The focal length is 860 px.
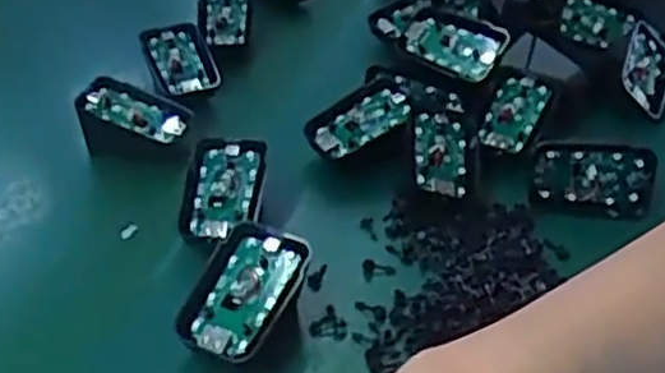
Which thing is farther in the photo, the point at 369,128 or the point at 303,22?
the point at 303,22

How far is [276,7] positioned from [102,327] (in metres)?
0.401

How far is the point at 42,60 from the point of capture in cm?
94.8

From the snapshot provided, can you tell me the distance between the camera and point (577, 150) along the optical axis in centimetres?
49.9

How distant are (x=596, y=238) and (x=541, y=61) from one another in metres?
0.139

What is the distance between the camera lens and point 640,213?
0.504m

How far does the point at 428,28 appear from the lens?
0.571m

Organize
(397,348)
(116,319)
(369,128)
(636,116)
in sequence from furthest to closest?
(116,319), (636,116), (369,128), (397,348)

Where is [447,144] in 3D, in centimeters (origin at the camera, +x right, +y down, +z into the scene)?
(6.8, -2.5, 50.9)

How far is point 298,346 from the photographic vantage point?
418mm

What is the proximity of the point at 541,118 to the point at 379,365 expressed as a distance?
0.224 m

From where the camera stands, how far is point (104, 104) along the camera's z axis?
54.4 centimetres

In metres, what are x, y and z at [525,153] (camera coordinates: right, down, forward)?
(0.119, -0.020, 0.531)

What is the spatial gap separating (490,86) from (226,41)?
20.7 cm

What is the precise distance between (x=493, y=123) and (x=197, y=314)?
0.241m

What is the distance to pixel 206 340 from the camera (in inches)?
15.37

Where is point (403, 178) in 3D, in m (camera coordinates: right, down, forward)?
(0.043, -0.005, 0.513)

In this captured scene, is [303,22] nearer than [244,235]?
No

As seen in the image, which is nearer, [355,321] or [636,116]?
[355,321]

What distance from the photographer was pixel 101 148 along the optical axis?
542 millimetres

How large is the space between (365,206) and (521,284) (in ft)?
0.344

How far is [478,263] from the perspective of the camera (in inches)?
18.00

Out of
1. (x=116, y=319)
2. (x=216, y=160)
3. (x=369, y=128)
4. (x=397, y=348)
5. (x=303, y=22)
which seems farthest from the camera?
(x=116, y=319)
